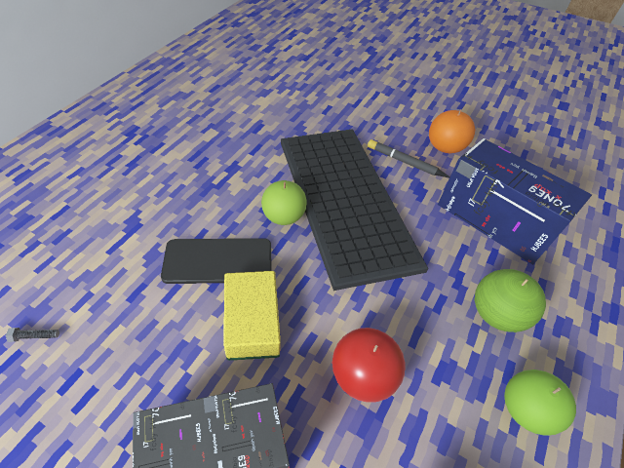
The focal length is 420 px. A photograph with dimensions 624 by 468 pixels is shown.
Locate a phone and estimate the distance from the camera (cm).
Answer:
(214, 259), 54.9 cm

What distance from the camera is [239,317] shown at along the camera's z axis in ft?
1.524

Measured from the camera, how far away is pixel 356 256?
1.838ft

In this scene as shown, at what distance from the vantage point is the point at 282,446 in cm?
36.0

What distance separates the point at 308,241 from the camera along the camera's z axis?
59.2 centimetres

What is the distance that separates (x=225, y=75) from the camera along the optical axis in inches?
33.24

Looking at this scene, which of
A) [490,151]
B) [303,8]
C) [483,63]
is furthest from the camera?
[303,8]

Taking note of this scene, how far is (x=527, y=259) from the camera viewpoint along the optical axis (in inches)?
23.49

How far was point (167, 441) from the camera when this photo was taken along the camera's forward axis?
35.3 centimetres

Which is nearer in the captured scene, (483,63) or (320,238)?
(320,238)

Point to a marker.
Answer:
(406, 158)

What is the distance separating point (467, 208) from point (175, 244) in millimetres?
416

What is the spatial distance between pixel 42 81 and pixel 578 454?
0.915m

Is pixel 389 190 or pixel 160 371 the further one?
pixel 389 190

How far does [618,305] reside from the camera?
56.6 cm

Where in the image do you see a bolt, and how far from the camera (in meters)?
(19, 333), 0.458 meters

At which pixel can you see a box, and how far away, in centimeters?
(511, 199), 56.3 centimeters

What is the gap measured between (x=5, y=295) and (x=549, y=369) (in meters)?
0.664

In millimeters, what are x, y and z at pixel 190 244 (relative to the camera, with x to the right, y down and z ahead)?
(-167, 14, 562)

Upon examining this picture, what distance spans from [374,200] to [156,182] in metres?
0.340

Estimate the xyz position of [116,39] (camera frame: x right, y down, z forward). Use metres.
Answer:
(-0.381, -0.379, 0.785)
